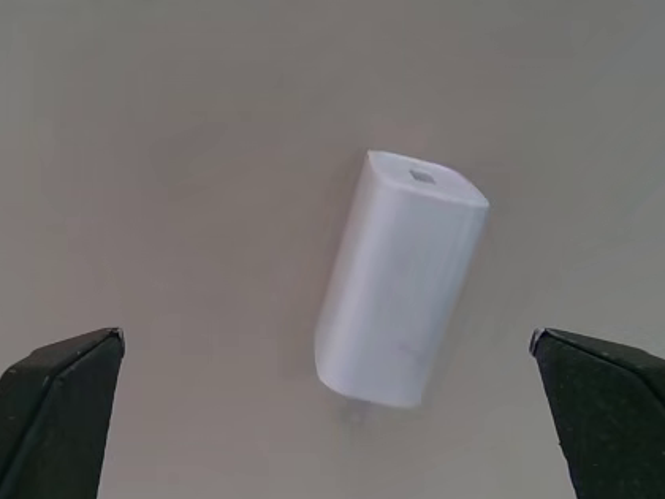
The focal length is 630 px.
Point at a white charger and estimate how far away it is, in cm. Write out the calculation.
Pixel: (401, 279)
Edge pixels: (335, 263), (456, 300)
Size in the image = sqrt((456 - 335)^2 + (300 - 263)^2) = 127 px
True size ≈ 3.0 cm
Distance from the camera = focal length * true size / size in the image = 630 * 3.0 / 127 = 14.9 cm
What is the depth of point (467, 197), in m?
0.13
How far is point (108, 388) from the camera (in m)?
0.10
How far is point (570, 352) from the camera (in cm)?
9.3
